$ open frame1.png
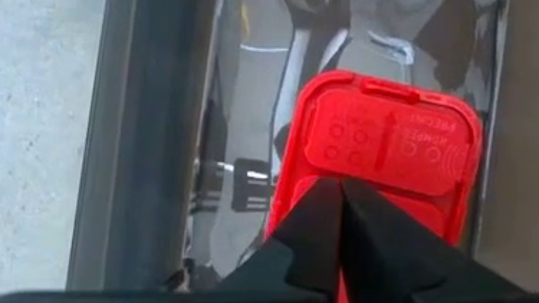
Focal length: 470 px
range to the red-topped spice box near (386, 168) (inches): 5
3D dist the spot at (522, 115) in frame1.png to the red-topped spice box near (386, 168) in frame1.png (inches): 4
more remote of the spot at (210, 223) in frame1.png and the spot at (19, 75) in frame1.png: spot at (19, 75) in frame1.png
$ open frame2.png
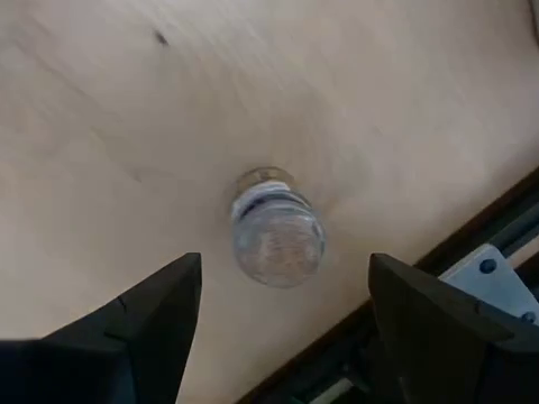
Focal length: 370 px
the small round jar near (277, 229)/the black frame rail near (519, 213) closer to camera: small round jar
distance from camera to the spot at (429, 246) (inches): 9
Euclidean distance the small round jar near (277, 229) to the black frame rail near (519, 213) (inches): 6
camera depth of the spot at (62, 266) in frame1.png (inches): 44
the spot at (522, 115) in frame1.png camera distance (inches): 7
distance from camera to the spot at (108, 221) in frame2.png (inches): 7
